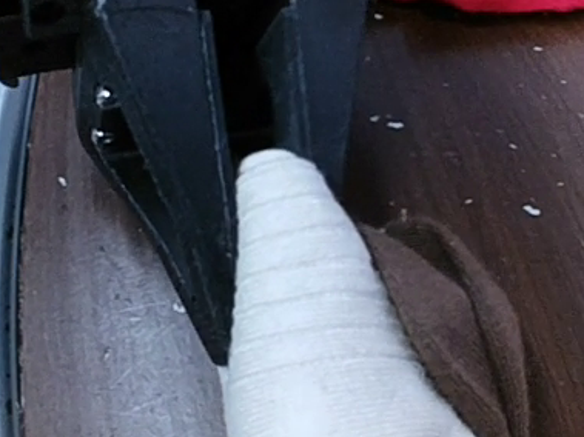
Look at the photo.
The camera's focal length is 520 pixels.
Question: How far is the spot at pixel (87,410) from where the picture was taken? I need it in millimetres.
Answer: 124 mm

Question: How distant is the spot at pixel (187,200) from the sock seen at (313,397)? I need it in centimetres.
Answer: 4.3 cm

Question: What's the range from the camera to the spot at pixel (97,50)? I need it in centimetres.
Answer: 9.5 cm

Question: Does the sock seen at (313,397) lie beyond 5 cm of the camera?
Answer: Yes

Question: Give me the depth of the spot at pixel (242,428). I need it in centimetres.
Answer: 7.9 cm

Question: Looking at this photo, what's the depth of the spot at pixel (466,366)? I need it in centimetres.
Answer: 9.0 cm

